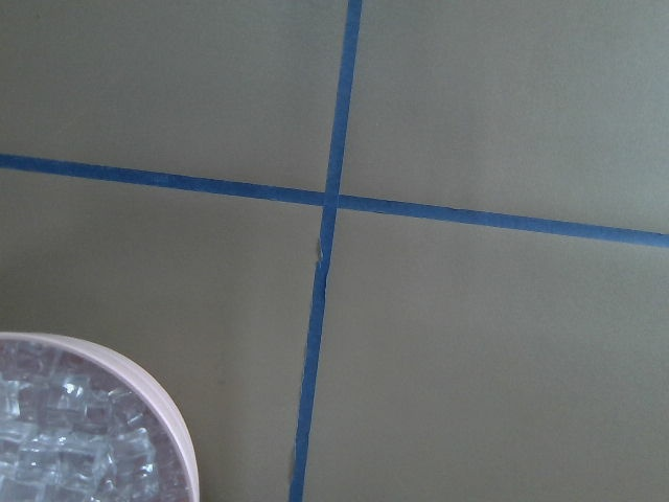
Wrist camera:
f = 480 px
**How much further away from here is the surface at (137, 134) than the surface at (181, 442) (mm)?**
87 mm.

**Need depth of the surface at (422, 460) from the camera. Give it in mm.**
356 mm.

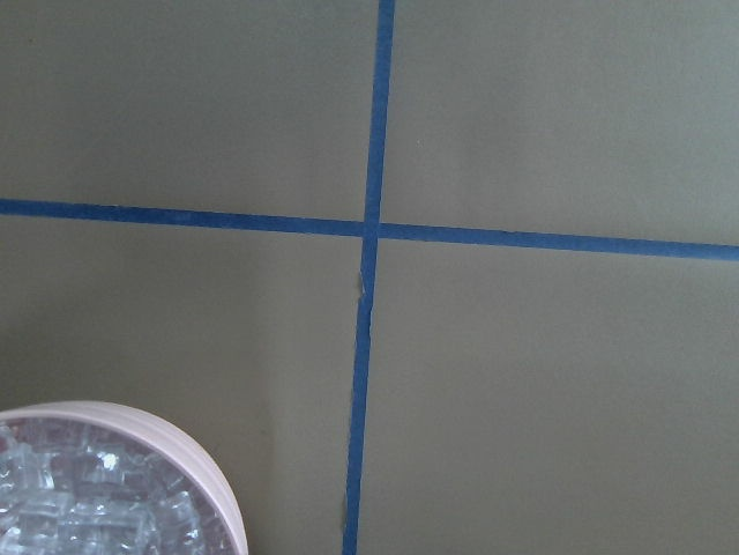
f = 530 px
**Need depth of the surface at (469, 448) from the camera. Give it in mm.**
365 mm.

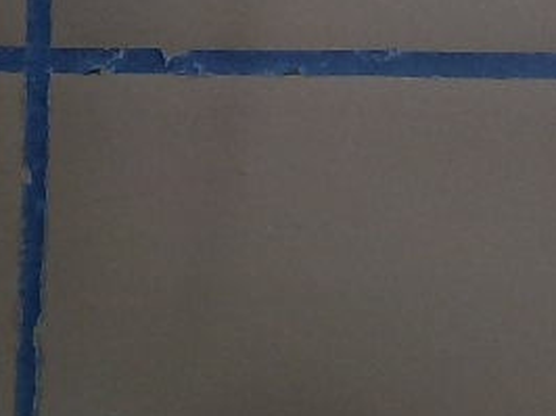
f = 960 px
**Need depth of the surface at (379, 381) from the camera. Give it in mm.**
369 mm.

